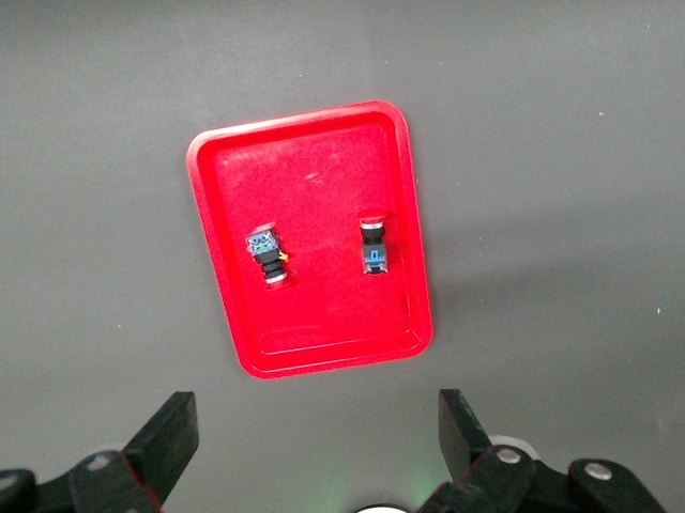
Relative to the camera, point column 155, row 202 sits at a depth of 53.3 centimetres.
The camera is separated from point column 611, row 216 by 54.2 centimetres.
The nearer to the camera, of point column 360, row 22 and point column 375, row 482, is point column 360, row 22.
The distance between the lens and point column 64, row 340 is 58.4 centimetres.
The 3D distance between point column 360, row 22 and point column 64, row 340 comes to 58.0 centimetres.
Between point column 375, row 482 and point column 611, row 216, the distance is 52.4 centimetres.
